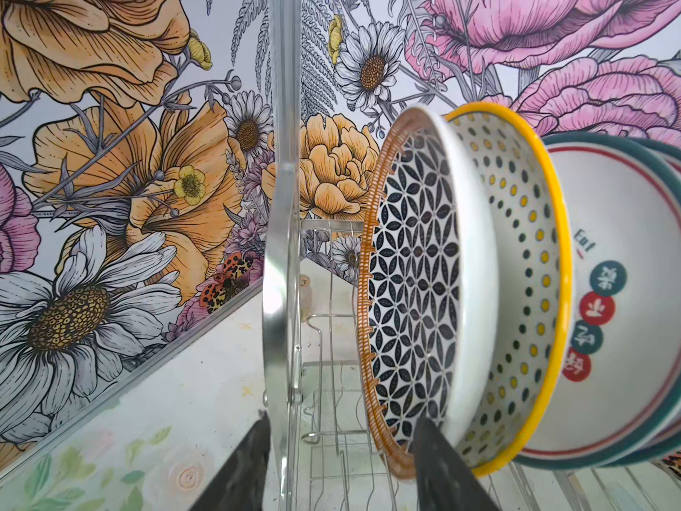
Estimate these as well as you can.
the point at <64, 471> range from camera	377mm
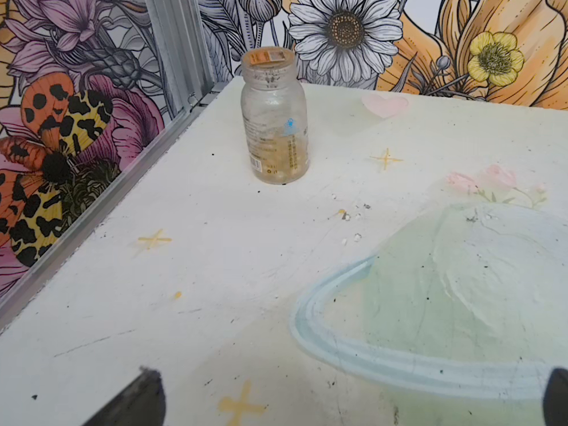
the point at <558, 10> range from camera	315mm
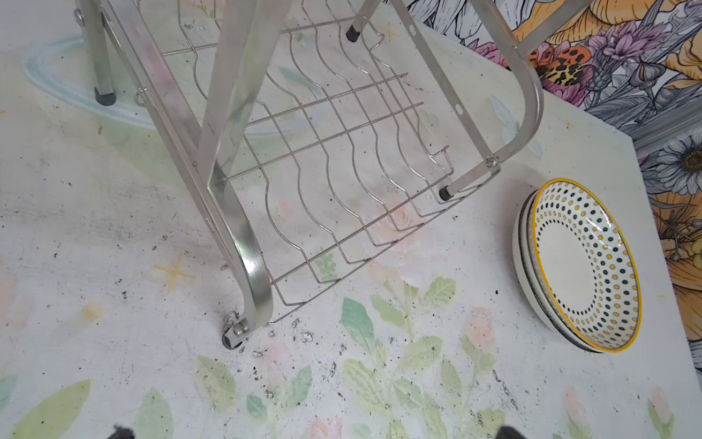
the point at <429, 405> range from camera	350mm
